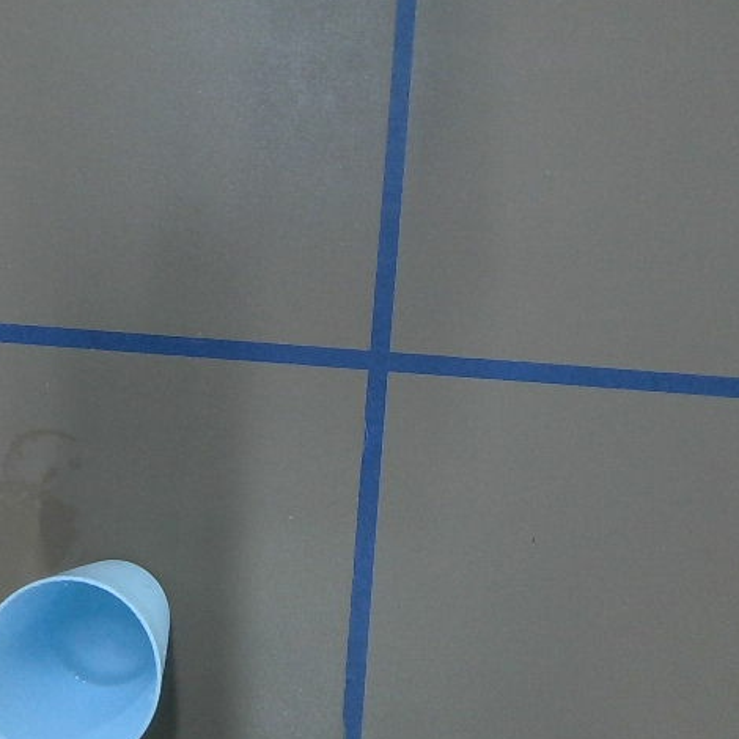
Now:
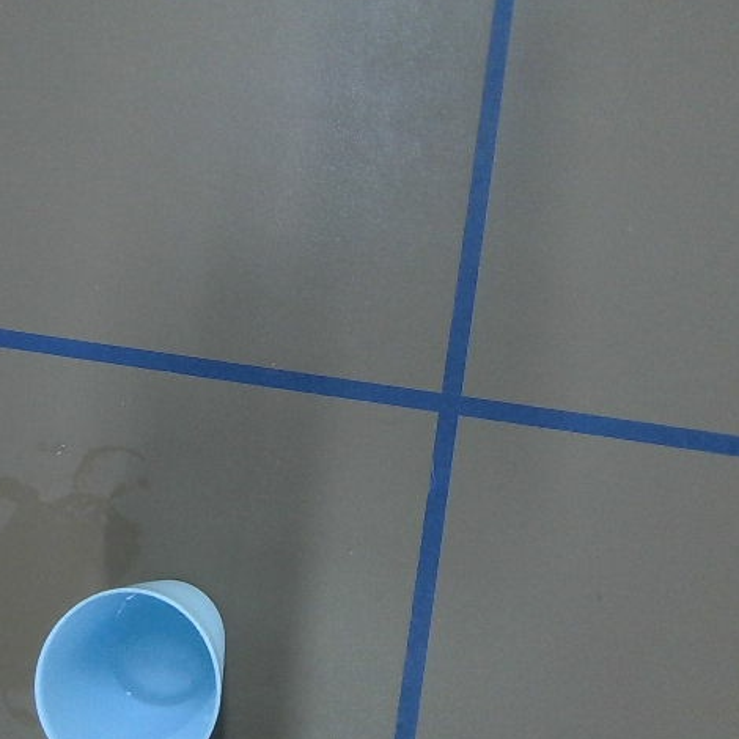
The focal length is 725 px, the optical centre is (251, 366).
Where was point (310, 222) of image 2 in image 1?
[226, 184]
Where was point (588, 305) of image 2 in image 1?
[510, 252]
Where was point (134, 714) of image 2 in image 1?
[82, 697]
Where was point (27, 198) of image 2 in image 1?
out of view
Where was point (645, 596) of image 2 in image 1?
[577, 535]
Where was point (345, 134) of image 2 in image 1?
[256, 89]
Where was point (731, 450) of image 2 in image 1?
[654, 386]
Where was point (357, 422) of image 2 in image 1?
[288, 386]
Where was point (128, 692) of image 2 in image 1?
[75, 675]
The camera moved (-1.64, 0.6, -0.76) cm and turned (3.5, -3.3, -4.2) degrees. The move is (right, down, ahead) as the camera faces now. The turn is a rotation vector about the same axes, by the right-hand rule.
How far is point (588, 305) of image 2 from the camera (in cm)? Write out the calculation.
Match in image 1: (510, 252)
Lens distortion: small
With the camera's turn undone = (510, 252) rotated by (-3.5, 3.3, 4.2) degrees = (562, 316)
Shift in x = 562 − 588 = -26 px
Pixels from centre = 562 − 251 = 311 px
Depth = (focal length × move right − pixels from centre × move ahead) ÷ shift = (725 × (-1.64) − 311 × (-0.76)) ÷ (-26) = (-1189 − (-236.36)) ÷ (-26) = -952.64 ÷ (-26) = 36.6 cm
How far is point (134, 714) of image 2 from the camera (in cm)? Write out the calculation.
Match in image 1: (82, 697)
Lens distortion: small
With the camera's turn undone = (82, 697) rotated by (-3.5, 3.3, 4.2) degrees = (95, 735)
Shift in x = 95 − 134 = -39 px
Pixels from centre = 95 − 251 = -156 px
Depth = (focal length × move right − pixels from centre × move ahead) ÷ shift = (725 × (-1.64) − (-156) × (-0.76)) ÷ (-39) = (-1189 − 118.56) ÷ (-39) = -1307.56 ÷ (-39) = 33.5 cm
